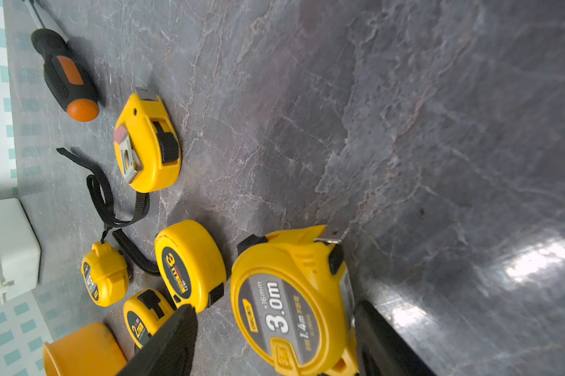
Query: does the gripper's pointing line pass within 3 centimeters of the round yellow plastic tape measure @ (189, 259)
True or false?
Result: false
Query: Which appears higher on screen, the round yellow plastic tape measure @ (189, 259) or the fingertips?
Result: the round yellow plastic tape measure @ (189, 259)
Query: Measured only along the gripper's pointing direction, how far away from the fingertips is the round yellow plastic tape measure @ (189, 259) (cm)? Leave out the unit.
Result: 4.2
